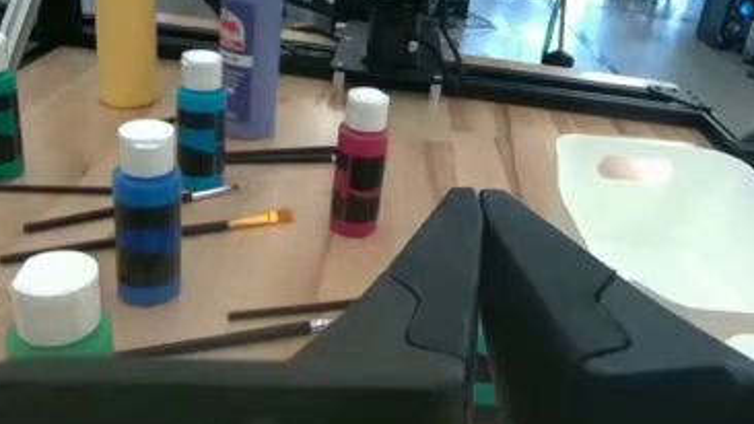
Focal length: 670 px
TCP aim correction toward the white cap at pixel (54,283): Left by 13.8 centimetres; down by 7.4 centimetres
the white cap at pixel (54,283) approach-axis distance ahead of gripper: 10.1 centimetres
